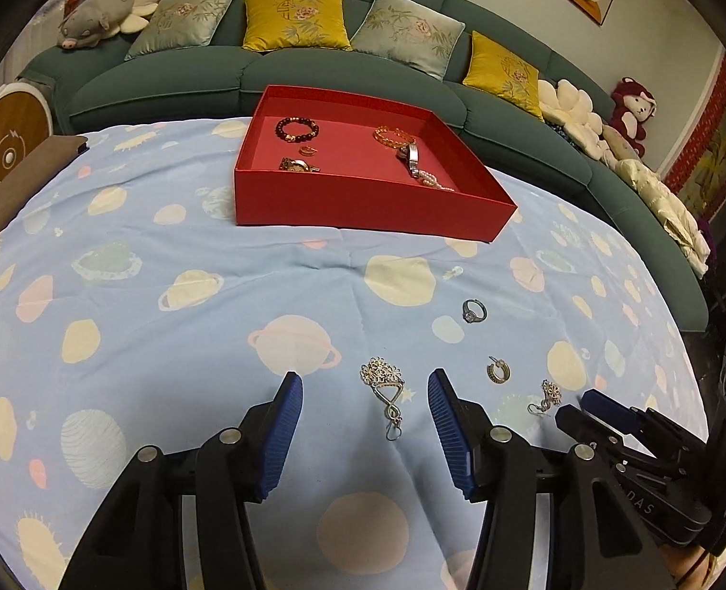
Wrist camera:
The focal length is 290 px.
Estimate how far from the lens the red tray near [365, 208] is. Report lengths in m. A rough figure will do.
0.22

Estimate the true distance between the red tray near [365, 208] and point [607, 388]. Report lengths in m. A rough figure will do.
0.28

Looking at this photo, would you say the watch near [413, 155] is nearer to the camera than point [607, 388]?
Nope.

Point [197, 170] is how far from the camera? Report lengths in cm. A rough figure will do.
24

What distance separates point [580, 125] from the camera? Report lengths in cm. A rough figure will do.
109

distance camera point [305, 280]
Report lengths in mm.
194

